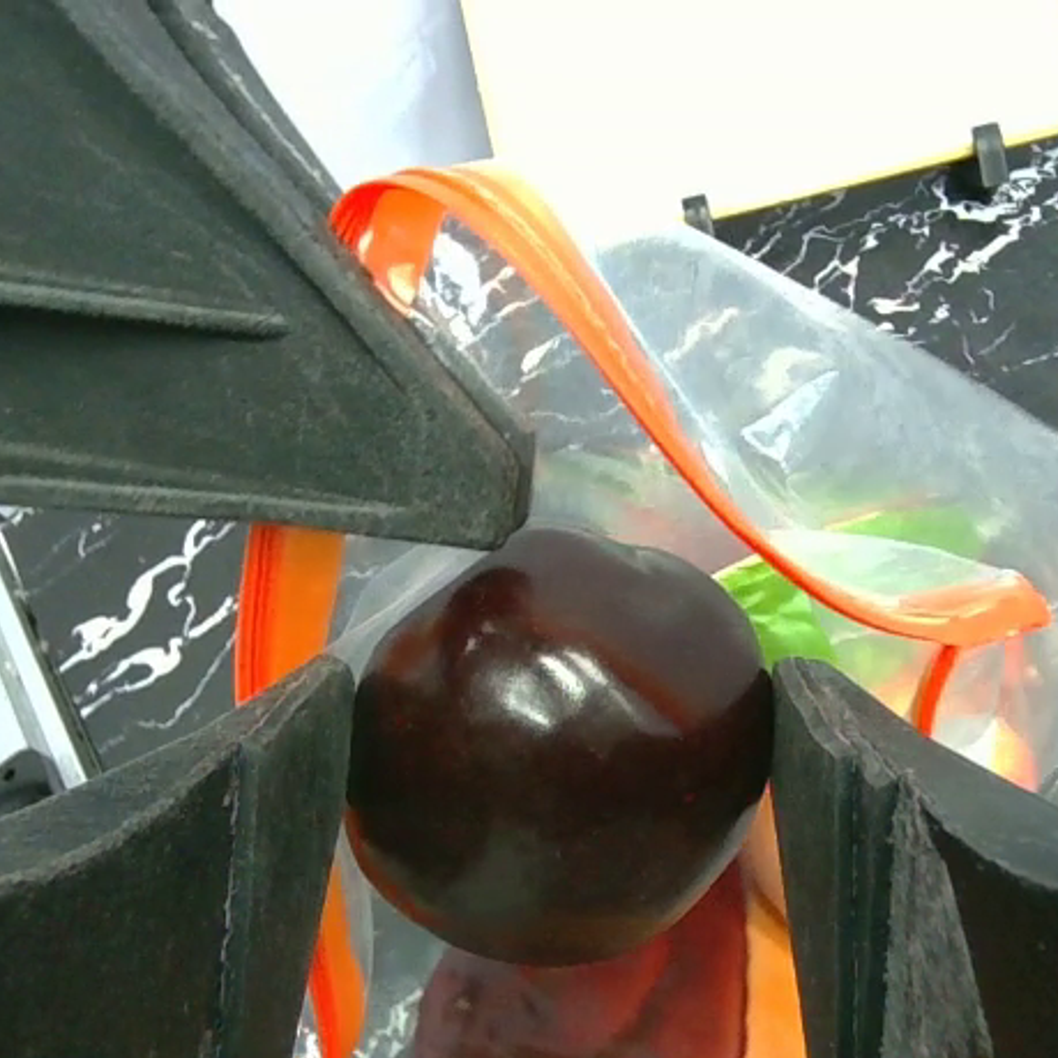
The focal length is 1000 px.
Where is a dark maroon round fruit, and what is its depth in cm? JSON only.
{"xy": [565, 701], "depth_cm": 12.7}
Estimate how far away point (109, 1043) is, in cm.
7.2
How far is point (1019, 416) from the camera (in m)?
0.43
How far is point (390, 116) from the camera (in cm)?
58.1
